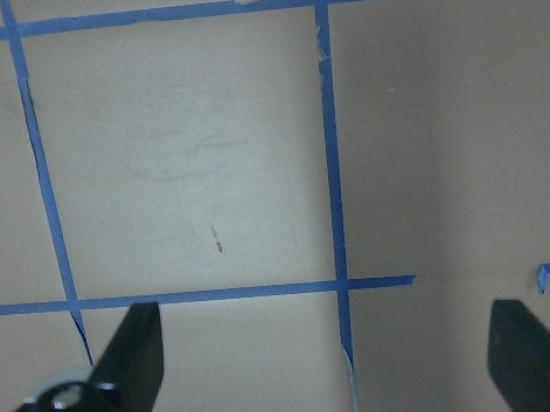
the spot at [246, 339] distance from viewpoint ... 50cm
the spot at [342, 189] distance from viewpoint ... 45cm
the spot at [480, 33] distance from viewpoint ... 40cm
